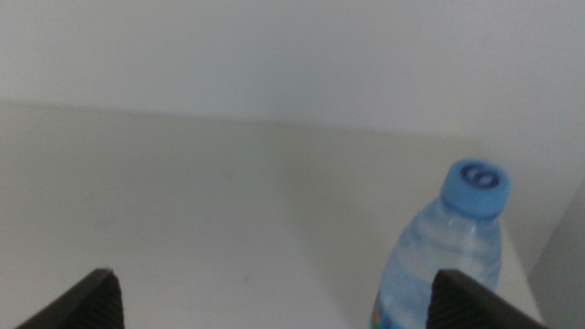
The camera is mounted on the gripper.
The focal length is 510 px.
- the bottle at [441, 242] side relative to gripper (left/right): Right.
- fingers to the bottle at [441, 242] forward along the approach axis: 15 centimeters.
